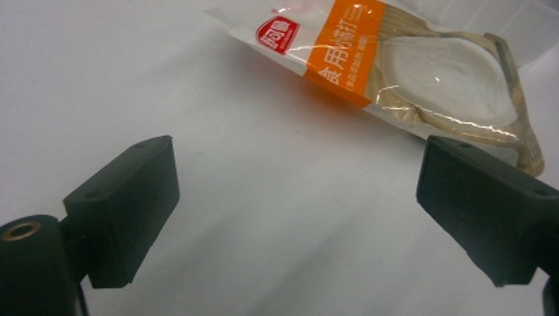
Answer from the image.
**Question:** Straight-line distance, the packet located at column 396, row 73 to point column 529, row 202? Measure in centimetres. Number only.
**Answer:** 13

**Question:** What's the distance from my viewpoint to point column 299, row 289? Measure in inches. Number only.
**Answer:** 4

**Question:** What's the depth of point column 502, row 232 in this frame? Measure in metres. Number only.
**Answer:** 0.07

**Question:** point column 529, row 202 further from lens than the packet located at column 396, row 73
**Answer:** no

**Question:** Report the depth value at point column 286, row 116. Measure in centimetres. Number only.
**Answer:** 16

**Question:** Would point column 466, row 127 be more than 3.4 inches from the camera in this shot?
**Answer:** yes

